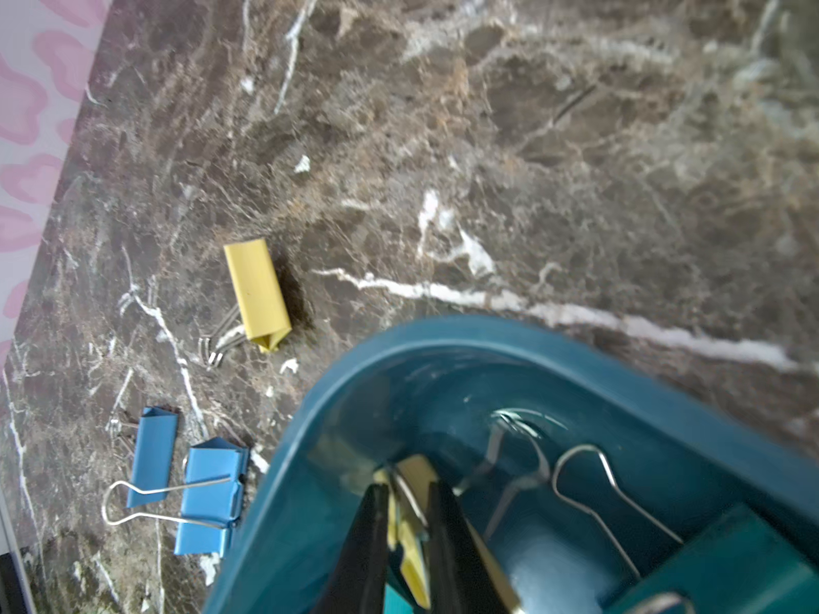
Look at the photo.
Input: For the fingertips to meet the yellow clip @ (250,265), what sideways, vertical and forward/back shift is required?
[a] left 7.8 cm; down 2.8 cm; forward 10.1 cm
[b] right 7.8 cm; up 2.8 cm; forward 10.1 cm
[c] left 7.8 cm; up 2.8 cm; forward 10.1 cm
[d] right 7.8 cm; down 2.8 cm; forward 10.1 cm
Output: c
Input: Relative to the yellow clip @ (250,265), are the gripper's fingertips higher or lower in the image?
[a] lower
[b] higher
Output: a
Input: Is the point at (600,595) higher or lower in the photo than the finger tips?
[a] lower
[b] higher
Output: a
